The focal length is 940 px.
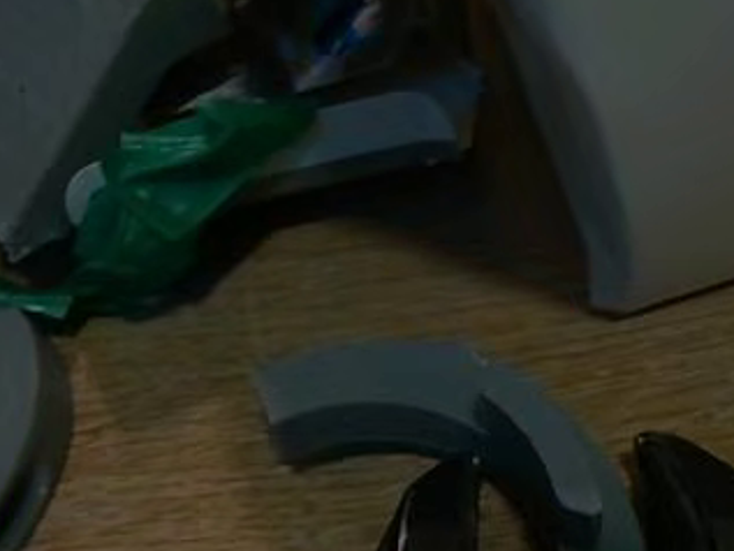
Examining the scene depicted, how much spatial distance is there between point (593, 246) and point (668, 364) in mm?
19

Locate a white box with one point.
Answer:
(723, 31)

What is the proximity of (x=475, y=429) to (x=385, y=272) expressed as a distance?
0.039 metres

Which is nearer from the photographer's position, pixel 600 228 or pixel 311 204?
pixel 600 228

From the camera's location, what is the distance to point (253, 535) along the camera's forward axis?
0.120 m

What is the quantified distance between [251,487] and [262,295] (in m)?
0.032

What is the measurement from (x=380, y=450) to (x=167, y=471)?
0.031m

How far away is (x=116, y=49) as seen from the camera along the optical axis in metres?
0.138

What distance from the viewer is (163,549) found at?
0.122m

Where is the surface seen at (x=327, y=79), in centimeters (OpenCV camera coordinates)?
(-0.5, -2.8, 13.8)

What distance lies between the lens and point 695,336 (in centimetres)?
11.9

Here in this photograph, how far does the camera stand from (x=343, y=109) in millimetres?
137

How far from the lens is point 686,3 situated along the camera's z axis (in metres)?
0.091

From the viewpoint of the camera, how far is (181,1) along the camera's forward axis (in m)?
0.138

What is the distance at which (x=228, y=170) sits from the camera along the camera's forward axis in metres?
0.135

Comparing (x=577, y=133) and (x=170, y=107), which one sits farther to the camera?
(x=170, y=107)

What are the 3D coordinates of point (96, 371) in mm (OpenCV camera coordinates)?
(-39, 15, 145)
